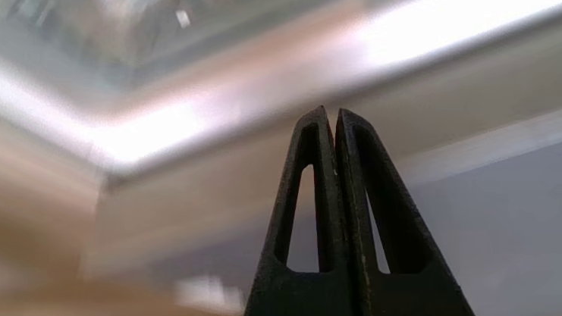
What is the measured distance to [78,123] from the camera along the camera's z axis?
322 mm

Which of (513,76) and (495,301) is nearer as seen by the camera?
(513,76)

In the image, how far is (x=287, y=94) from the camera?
0.307m

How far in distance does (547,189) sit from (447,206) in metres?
0.069

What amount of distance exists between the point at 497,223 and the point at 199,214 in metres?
0.217

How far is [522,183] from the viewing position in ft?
1.002

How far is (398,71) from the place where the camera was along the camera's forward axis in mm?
296

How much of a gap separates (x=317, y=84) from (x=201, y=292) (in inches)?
8.36

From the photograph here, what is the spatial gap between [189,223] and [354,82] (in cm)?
14.0

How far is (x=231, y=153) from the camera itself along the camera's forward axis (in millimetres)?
329

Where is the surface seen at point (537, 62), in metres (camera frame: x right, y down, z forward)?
(0.141, -0.053, 0.265)

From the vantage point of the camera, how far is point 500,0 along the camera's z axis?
0.846ft

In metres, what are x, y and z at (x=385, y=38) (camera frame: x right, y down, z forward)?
(0.059, -0.069, 0.276)

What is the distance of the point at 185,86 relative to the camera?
304 millimetres

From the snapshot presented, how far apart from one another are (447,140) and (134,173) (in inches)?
8.68

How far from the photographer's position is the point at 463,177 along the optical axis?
0.284 meters

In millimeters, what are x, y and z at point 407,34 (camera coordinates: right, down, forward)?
(72, -71, 274)

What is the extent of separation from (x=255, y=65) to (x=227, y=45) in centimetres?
2.2

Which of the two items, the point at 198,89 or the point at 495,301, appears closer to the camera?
the point at 198,89

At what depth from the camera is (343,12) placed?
0.270m
